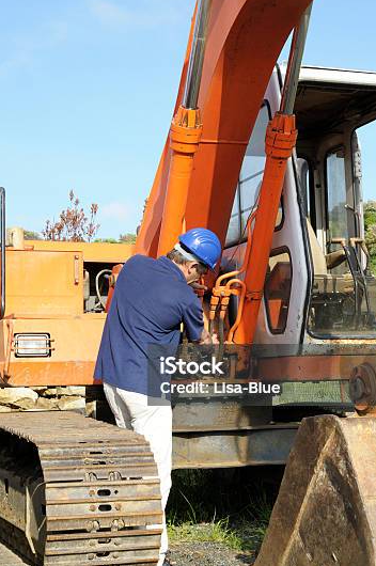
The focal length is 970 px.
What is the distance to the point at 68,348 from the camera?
5.89m

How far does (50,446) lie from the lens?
462cm

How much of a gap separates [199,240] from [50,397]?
4.82ft

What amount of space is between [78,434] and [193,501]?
7.79 feet

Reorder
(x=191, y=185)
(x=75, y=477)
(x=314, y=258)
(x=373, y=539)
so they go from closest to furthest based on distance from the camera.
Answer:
(x=373, y=539), (x=75, y=477), (x=191, y=185), (x=314, y=258)

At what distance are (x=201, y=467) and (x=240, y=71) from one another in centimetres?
239

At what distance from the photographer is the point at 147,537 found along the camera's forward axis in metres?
4.55

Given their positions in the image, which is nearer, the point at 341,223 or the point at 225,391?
the point at 225,391

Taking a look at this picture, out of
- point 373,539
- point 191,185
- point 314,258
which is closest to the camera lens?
point 373,539

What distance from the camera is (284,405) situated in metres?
6.44

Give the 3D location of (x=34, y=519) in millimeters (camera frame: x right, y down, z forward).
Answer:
(-813, 1256, 5157)

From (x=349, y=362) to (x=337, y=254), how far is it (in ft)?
4.37

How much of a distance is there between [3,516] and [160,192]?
2179mm

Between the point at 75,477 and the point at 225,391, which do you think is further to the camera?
the point at 225,391

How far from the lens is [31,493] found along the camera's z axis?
5218mm

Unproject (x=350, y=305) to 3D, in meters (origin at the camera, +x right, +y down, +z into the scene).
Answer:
(1.13, 0.16, 6.68)

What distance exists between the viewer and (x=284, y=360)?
239 inches

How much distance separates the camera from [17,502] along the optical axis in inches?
216

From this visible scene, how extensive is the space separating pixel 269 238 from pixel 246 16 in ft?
4.64

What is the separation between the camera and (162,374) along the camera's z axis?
512 centimetres

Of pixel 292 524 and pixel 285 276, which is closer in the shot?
pixel 292 524

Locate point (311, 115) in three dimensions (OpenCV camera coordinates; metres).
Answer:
(0.97, -1.31, 7.55)

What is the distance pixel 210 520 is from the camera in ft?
22.1
